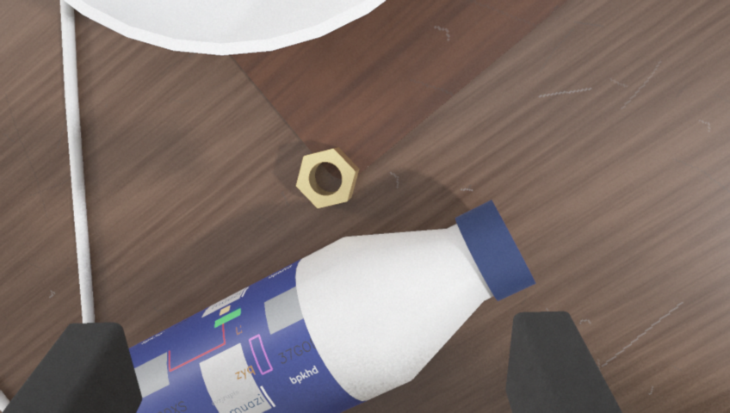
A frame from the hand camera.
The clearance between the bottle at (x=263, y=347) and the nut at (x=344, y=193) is 0.013 m.
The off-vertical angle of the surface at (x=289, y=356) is 81°.
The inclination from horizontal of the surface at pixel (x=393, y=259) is 51°.
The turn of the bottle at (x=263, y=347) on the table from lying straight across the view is 29°.
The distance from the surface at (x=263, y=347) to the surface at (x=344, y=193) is 0.060 m.
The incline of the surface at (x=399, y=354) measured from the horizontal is 33°.
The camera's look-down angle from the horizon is 78°.
